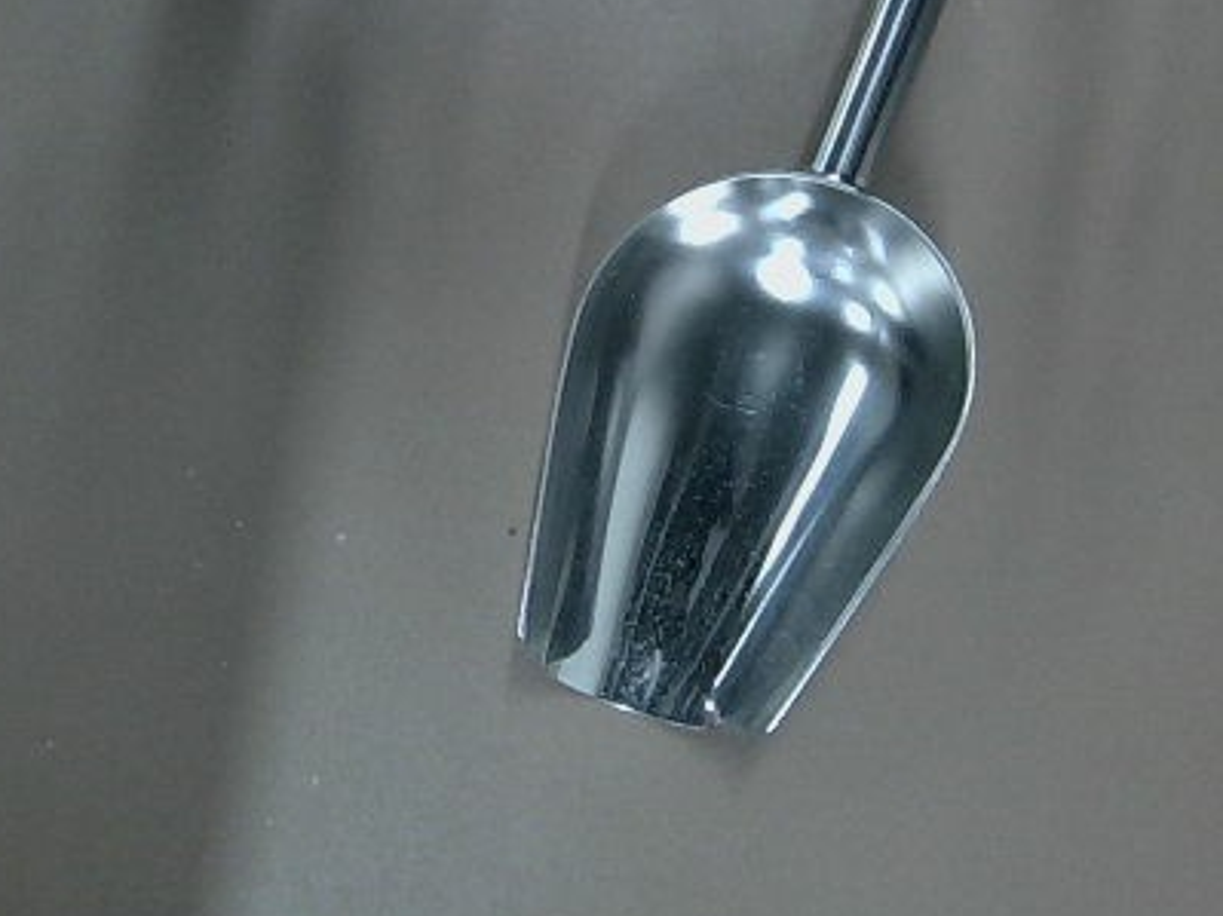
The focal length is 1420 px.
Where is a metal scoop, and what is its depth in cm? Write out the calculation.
Pixel: (764, 387)
Edge pixels: (687, 194), (969, 355)
Span in pixels = √((969 − 687)² + (355 − 194)²) = 325 px
Physical span ≈ 7.8 cm
Depth = focal length × physical span / span in pixels = 1420 × 7.8 / 325 = 34.1 cm
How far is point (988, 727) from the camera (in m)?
0.38
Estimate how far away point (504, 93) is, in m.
0.38
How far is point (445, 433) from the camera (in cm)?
38.0
